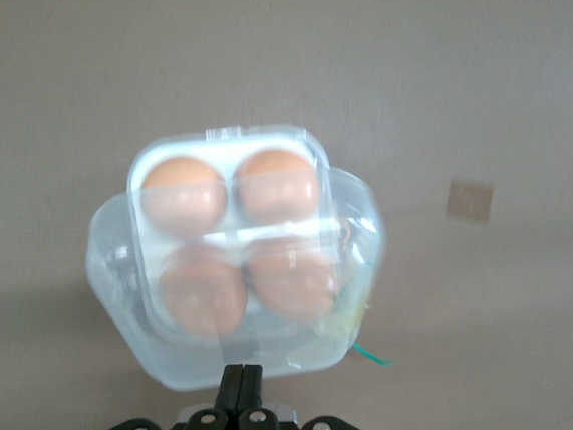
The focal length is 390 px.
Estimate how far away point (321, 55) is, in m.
0.23
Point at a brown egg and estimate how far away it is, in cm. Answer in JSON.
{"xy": [186, 205], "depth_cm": 18.3}
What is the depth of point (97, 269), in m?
0.21
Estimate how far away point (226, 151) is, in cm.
19.6
